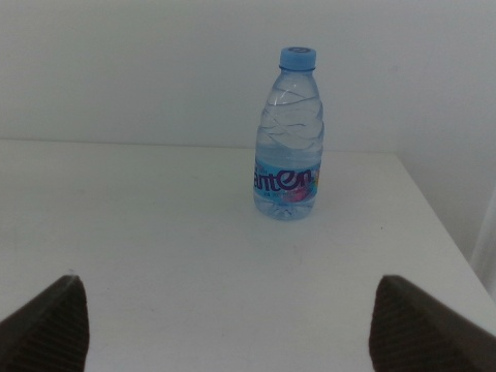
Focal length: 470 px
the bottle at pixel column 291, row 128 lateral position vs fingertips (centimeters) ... right by 7
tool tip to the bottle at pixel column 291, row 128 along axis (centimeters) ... 32
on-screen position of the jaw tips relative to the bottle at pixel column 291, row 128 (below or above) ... below
